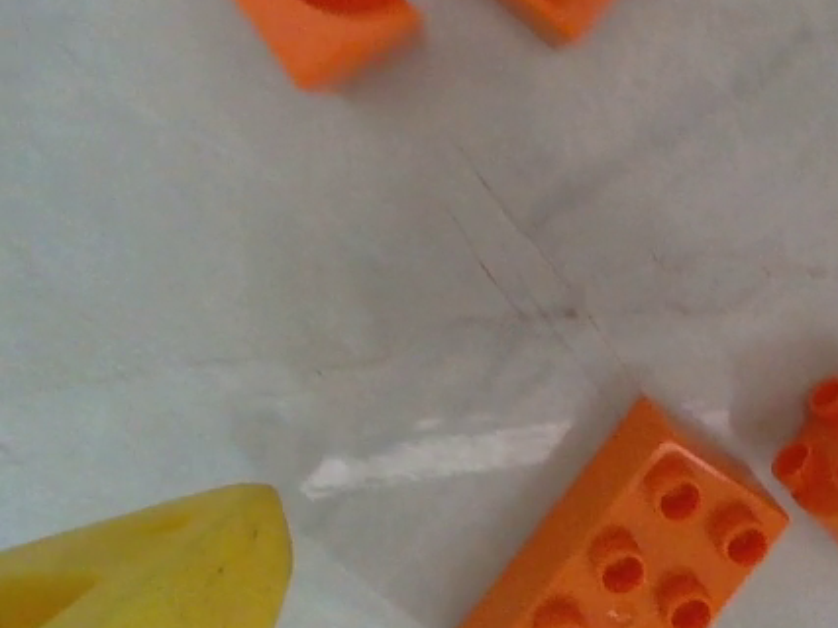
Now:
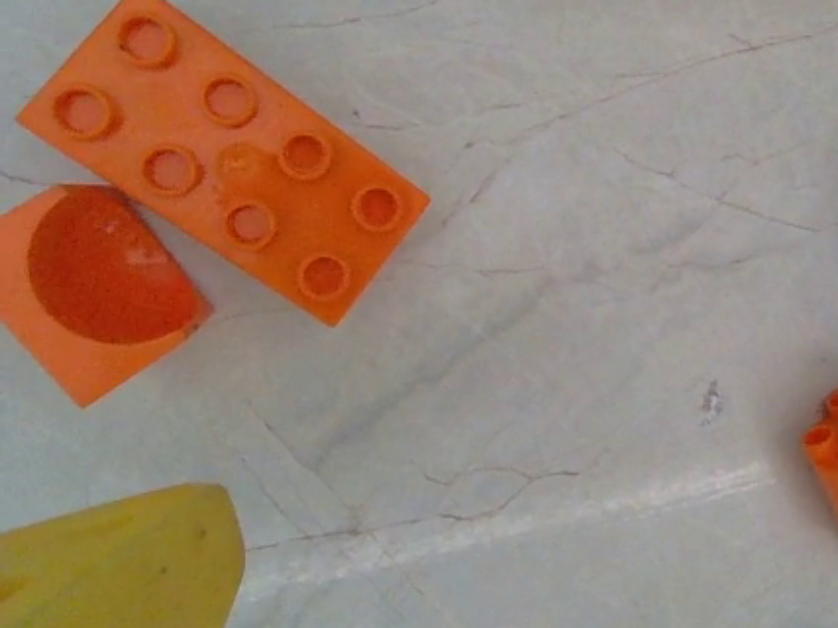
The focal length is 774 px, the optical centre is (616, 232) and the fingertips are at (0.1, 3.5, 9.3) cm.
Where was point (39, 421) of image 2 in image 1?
[240, 125]
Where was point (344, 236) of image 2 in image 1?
out of view
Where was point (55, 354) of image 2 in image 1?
[267, 14]
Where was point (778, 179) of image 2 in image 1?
out of view
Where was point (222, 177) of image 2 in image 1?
out of view
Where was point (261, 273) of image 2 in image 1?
out of view
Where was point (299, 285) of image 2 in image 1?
out of view
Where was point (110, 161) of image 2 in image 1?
out of view
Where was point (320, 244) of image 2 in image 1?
out of view
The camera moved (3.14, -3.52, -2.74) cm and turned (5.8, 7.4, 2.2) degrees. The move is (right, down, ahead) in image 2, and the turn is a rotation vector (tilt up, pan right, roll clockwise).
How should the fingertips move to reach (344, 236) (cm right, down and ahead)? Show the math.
In image 1: out of view, so can't triangulate
Depth ≈ 14.7 cm
Right of the camera = (x - centre x) · depth / focal length = (344 - 616) · 14.7 / 774 = -5.2 cm
Down from the camera = (y - centre y) · depth / focal length = (236 - 232) · 14.7 / 774 = 0.1 cm
Offset = (right, down, depth) - fingertips = (-5.2, 0.1, 14.7) - (0.1, 3.5, 9.3) = (-5.3, -3.4, 5.4) cm
Between the fingers? no
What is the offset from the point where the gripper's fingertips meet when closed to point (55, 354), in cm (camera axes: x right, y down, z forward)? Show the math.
In image 1: (267, 14)
Lens distortion: small
With the camera's turn undone = (267, 14) rotated by (-5.8, -7.4, -2.2) degrees = (141, 100)
Shift in y = 100 - 354 = -254 px
Pixels from centre = 100 - 232 = -132 px
Depth = (focal length · move down - pixels from centre · move ahead) / shift = (774 · (-3.52) - (-132) · (-2.74)) / (-254) = (-2724.48 - 361.68) / (-254) = -3086.16 / (-254) = 12.2 cm
Right of the camera = (x - centre x) · depth / focal length = (55 - 616) · 12.2 / 774 = -8.8 cm
Down from the camera = (y - centre y) · depth / focal length = (354 - 232) · 12.2 / 774 = 1.9 cm
Offset = (right, down, depth) - fingertips = (-8.8, 1.9, 12.2) - (0.1, 3.5, 9.3) = (-8.9, -1.6, 2.9) cm
Between the fingers? no
